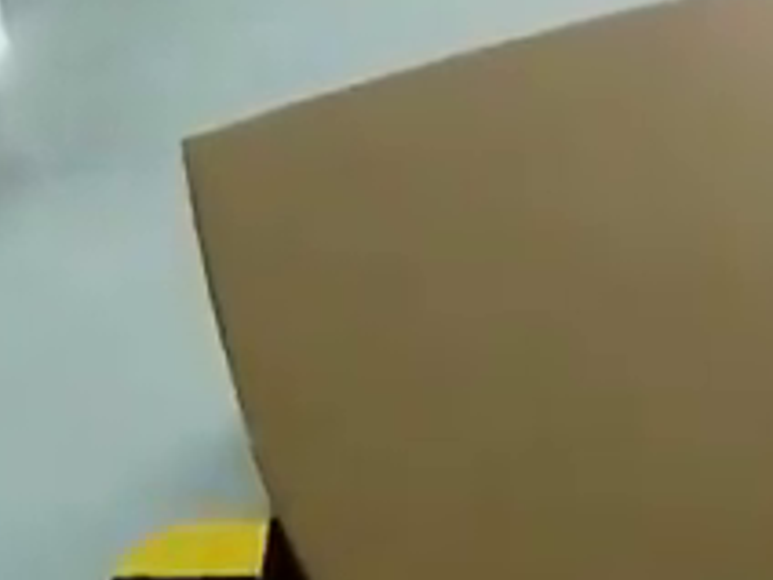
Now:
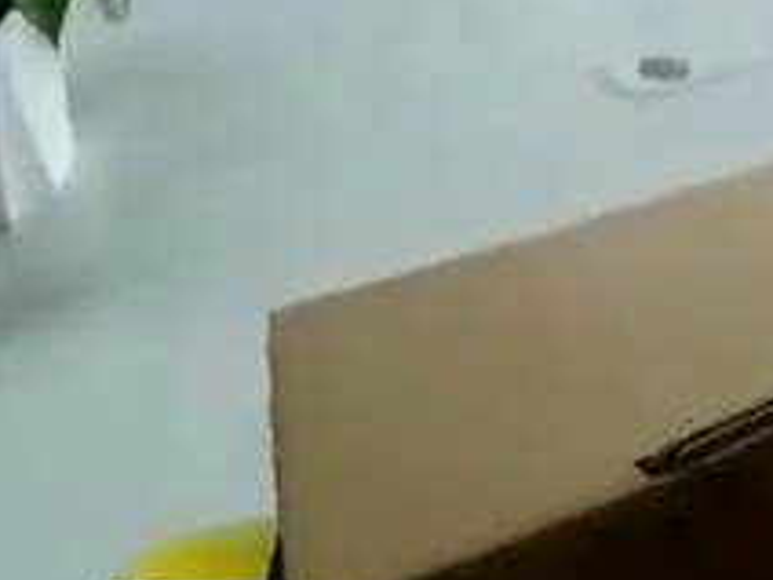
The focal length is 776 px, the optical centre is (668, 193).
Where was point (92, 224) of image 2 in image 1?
[22, 112]
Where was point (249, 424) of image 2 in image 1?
[181, 304]
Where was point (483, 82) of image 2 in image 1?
out of view
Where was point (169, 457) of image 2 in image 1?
[94, 349]
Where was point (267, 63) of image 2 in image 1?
out of view
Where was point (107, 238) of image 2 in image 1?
[37, 123]
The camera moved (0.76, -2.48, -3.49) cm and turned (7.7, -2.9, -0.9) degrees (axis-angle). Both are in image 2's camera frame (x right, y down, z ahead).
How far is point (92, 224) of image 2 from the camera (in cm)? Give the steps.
Same point in image 1: (22, 112)
Lens distortion: too large to triangulate
Depth ≈ 36.0 cm
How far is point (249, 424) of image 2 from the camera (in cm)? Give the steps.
Same point in image 1: (181, 304)
Lens distortion: too large to triangulate
Depth ≈ 26.5 cm
